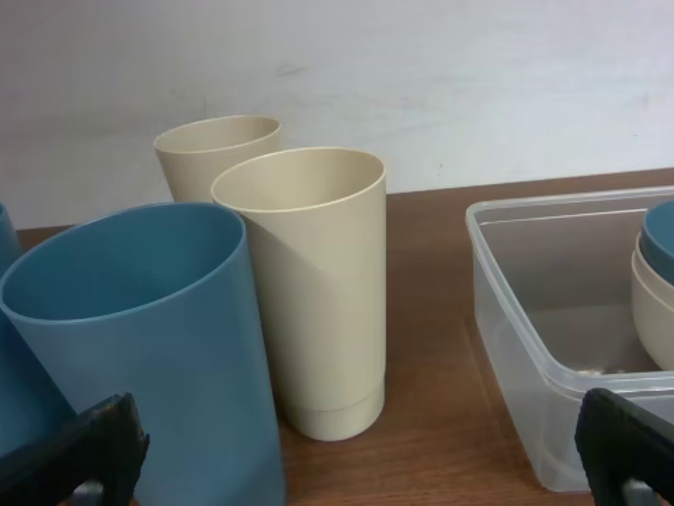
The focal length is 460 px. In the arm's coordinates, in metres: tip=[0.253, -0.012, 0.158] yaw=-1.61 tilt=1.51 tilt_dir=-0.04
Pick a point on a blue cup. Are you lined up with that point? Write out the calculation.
Blue cup: pixel (162, 250)
Going straight down, the gripper lands: below the image
Gap right in the image ~ -0.102 m
Gap up in the image ~ 0.129 m
Image right, in the arm's axes = (cos(yaw), sin(yaw)) = (cos(-1.61), sin(-1.61)) = (-0.039, -0.999)
Image up, in the arm's axes = (-sin(yaw), cos(yaw)) = (0.999, -0.039)
Move = gap right * image right + gap up * image up = -0.102 * (-0.039, -0.999) + 0.129 * (0.999, -0.039) = (0.133, 0.097) m
New position = tip + move = (0.253, -0.012) + (0.133, 0.097) = (0.386, 0.085) m
Length of the move = sqrt(0.133**2 + 0.097**2) = 0.165 m
Lined up (within 0.02 m)? 0.165 >= 0.02, so no
